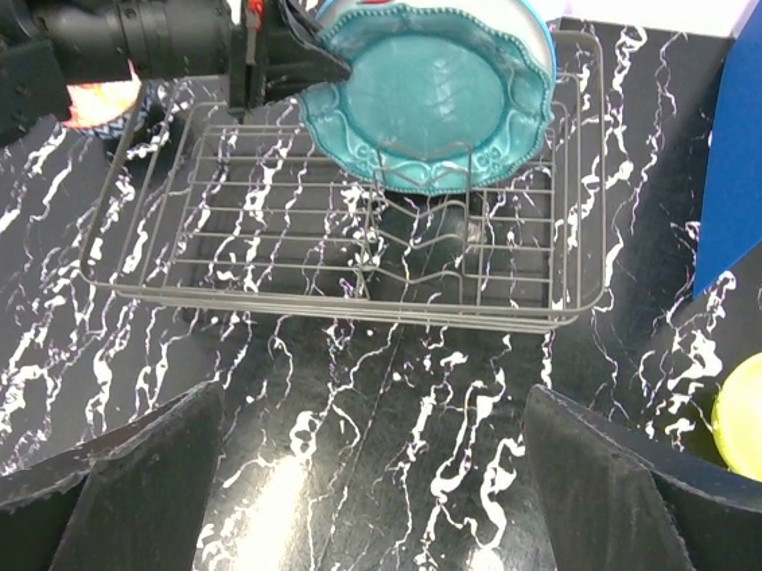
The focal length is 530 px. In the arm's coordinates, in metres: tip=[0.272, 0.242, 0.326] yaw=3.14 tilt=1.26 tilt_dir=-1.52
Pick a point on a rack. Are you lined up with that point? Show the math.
Rack: at (342, 229)
Spot straight below the gripper: (436, 491)
Gap right in the picture ≈ -0.080 m
Gap up in the picture ≈ 0.253 m
Picture right, in the arm's axes = (cos(yaw), sin(yaw)) = (cos(3.14), sin(3.14)) = (-1.000, 0.002)
Picture up, in the arm's axes = (-sin(yaw), cos(yaw)) = (-0.002, -1.000)
Move = gap right × picture right + gap up × picture up = -0.080 × (-1.000, 0.002) + 0.253 × (-0.002, -1.000) = (0.079, -0.253) m
Goal = tip + move = (0.272, 0.242) + (0.079, -0.253) = (0.351, -0.011) m
Length of the move = √(0.079² + (-0.253)²) = 0.265 m
Lined up (within 0.02 m)? 0.265 ≥ 0.02, so no
